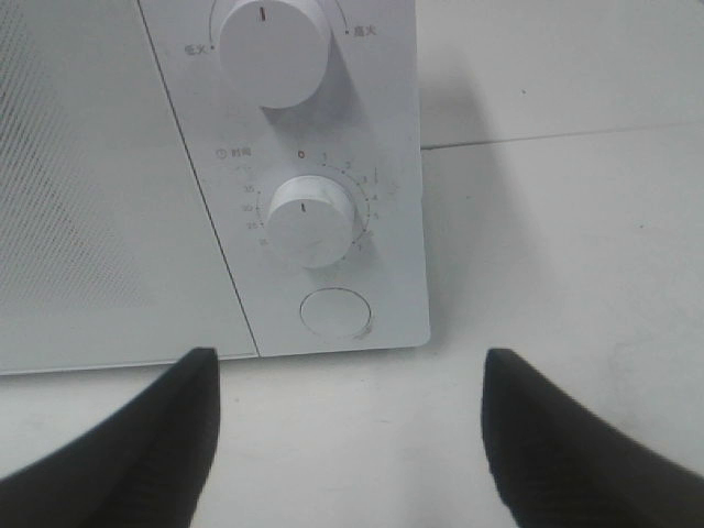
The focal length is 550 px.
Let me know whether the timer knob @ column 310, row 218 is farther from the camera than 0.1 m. yes
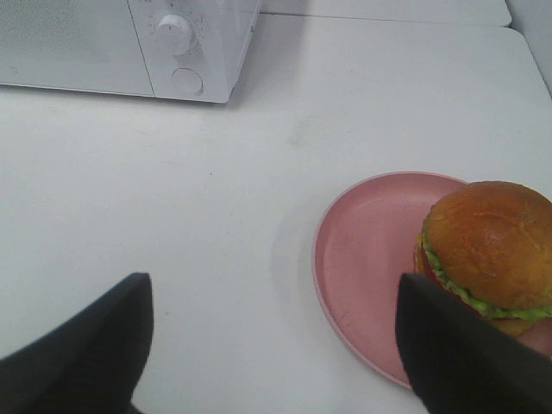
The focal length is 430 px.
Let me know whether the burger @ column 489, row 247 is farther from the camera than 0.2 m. yes
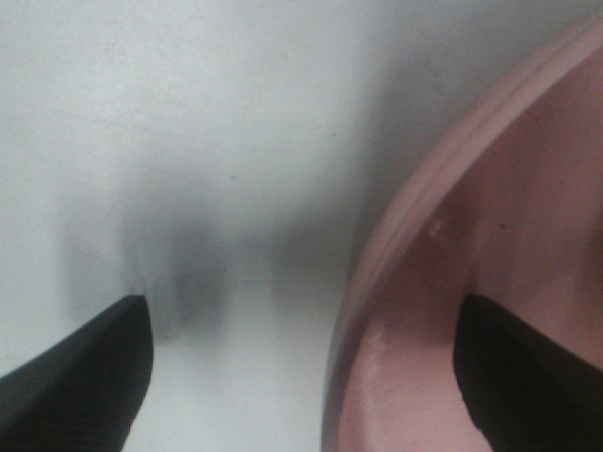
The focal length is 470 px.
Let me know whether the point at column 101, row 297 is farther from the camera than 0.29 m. no
